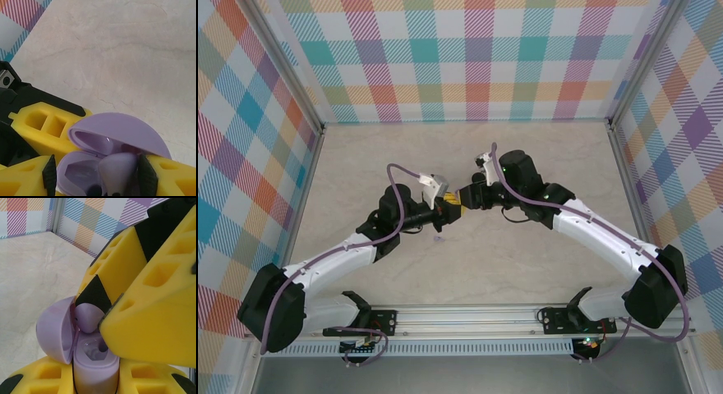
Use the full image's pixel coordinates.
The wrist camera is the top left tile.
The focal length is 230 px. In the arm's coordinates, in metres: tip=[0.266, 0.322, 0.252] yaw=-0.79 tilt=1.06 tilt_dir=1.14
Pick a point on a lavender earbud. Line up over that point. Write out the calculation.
Lavender earbud: at (116, 170)
Spot straight below the gripper: (98, 167)
Gap right in the image ~ 0.008 m
Gap up in the image ~ -0.002 m
Image right, in the arm's axes = (cos(yaw), sin(yaw)) = (cos(-0.79), sin(-0.79)) = (0.704, -0.710)
Image up, in the arm's axes = (-sin(yaw), cos(yaw)) = (0.710, 0.704)
Move = gap right * image right + gap up * image up = 0.008 * (0.704, -0.710) + (-0.002) * (0.710, 0.704) = (0.004, -0.007) m
Goal = tip + move = (0.266, 0.322) + (0.004, -0.007) = (0.270, 0.315) m
Length of the move = sqrt(0.004**2 + (-0.007)**2) = 0.008 m
Lined up to begin with (within 0.02 m)? 0.008 < 0.02, so yes
